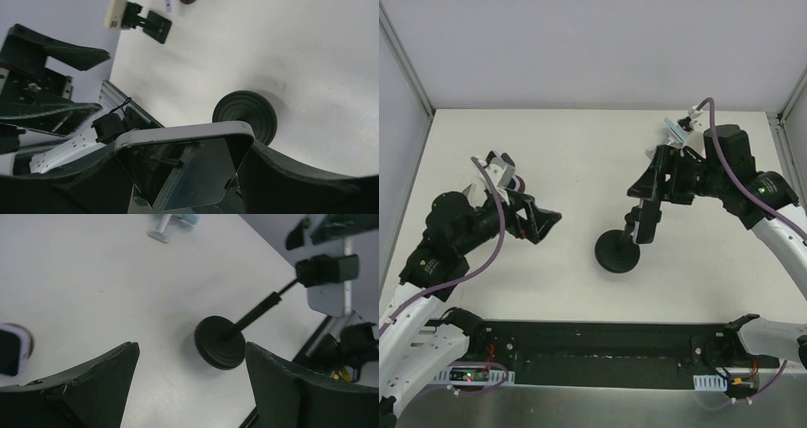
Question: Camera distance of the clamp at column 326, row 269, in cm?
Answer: Measured from the camera, the clamp at column 326, row 269 is 20.8 cm away.

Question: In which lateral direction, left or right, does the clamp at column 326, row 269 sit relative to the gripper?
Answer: The side of the gripper that the clamp at column 326, row 269 is on is the right.

